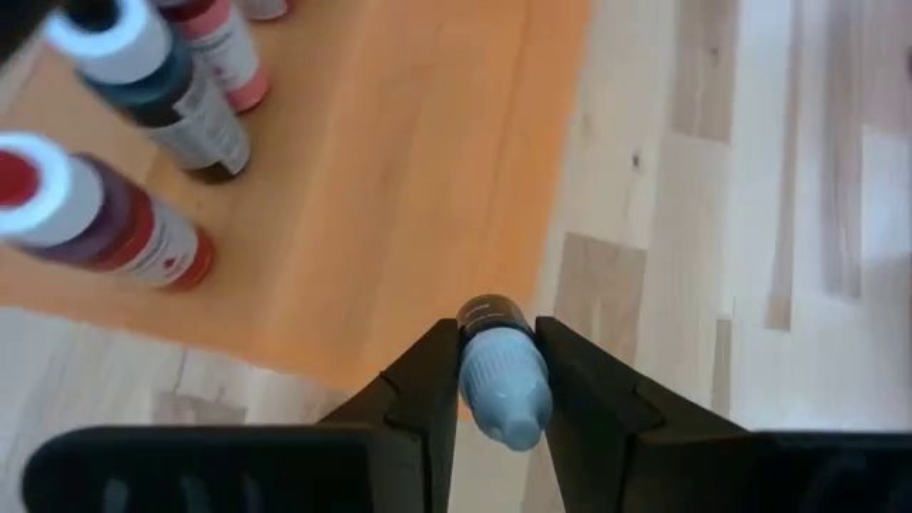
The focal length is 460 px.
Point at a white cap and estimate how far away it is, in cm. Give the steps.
Pixel: (52, 194)
Edges: (51, 141), (51, 245)
Span in the image = 245 - 141 = 104 px
True span ~ 2.8 cm
Depth = focal length * true span / span in the image = 460 * 2.8 / 104 = 12.4 cm
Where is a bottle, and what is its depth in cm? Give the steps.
Pixel: (80, 218)
Edges: (79, 266), (116, 172)
Span in the image = sqrt((116 - 79)**2 + (266 - 172)**2) = 101 px
True span ~ 3.1 cm
Depth = focal length * true span / span in the image = 460 * 3.1 / 101 = 14.1 cm
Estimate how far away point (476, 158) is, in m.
0.243
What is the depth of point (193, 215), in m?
0.218
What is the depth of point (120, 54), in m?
0.132
